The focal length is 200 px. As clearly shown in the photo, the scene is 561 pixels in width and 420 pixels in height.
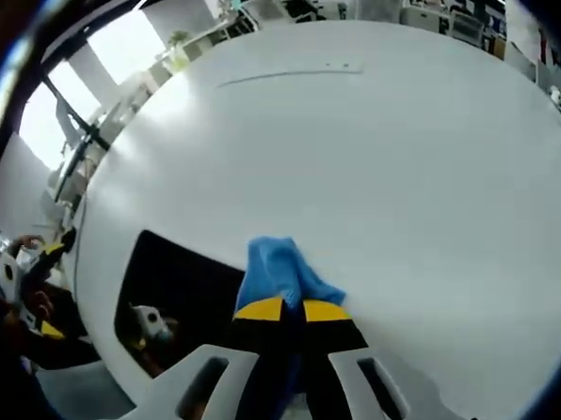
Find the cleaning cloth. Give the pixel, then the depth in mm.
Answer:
[280, 272], 115 mm

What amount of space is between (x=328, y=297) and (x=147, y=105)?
797mm

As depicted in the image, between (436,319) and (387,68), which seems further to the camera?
(387,68)

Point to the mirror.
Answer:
(174,294)

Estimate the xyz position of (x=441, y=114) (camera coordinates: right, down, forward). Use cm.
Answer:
(20.9, -12.5, 17.2)

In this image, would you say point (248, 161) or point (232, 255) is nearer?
point (232, 255)

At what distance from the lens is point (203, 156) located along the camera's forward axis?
0.24m

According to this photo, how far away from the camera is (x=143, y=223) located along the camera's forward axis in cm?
22.6

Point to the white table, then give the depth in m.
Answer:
(367, 158), 0.173 m

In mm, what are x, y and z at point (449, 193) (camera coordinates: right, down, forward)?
(154, -15, 132)

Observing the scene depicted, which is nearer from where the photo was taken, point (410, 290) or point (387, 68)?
point (410, 290)

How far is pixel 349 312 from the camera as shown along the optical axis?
12.1 cm

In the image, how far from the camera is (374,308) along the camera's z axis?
0.12m

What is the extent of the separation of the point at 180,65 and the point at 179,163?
4.06m

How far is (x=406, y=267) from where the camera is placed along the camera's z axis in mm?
122

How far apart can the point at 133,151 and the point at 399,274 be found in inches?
20.76

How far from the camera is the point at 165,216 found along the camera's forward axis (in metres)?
0.22

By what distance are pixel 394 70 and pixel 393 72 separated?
0.57 inches

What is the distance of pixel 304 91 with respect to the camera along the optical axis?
0.25 meters

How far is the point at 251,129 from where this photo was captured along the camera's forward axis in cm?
24.2
